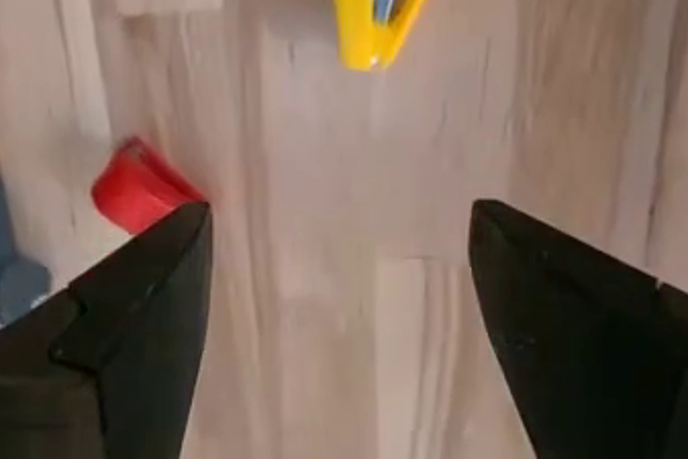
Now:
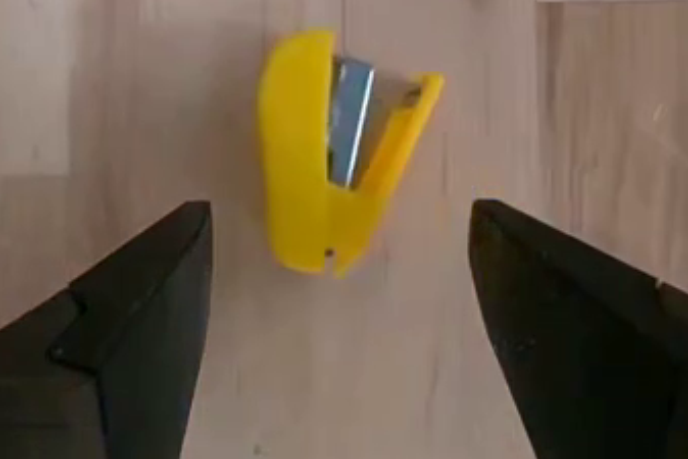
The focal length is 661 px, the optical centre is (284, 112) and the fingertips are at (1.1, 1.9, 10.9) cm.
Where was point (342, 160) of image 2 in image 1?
[382, 9]
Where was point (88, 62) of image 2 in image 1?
out of view
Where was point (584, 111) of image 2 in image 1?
out of view
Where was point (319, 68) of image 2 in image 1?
out of view
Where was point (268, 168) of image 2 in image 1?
[337, 13]
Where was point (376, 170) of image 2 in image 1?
[404, 13]
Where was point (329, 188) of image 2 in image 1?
[373, 26]
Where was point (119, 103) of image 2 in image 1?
out of view
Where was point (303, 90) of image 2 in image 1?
out of view
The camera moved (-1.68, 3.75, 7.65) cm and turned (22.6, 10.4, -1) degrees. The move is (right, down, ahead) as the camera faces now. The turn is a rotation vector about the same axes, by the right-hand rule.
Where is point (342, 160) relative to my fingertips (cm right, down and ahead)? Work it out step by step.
Match in image 1: (382, 9)
Lens distortion: small
Corrected for the turn = (382, 9) rotated by (-22.6, -10.4, 1) degrees = (260, 275)
Shift in y = 275 - 160 = 115 px
Pixels from centre = 275 - 112 = 163 px
Depth = (focal length * move down - pixels from centre * move ahead) / shift = (661 * 3.75 - 163 * 7.65) / 115 = (2478.75 - 1246.95) / 115 = 1231.8 / 115 = 10.7 cm
Right of the camera = (x - centre x) * depth / focal length = (342 - 284) * 10.7 / 661 = 0.9 cm
Down from the camera = (y - centre y) * depth / focal length = (160 - 112) * 10.7 / 661 = 0.8 cm
From the fingertips = (right, down, depth) - fingertips = (0.9, 0.8, 10.7) - (1.1, 1.9, 10.9) = (-0.2, -1.1, -0.2) cm
Between the fingers? maybe
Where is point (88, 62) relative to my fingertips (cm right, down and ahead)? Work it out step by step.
Match in image 1: out of view, so can't triangulate
Estimated depth: about 12.4 cm
Right of the camera = (x - centre x) * depth / focal length = (88 - 284) * 12.4 / 661 = -3.7 cm
Down from the camera = (y - centre y) * depth / focal length = (62 - 112) * 12.4 / 661 = -0.9 cm
From the fingertips = (right, down, depth) - fingertips = (-3.7, -0.9, 12.4) - (1.1, 1.9, 10.9) = (-4.8, -2.8, 1.5) cm
Between the fingers? no
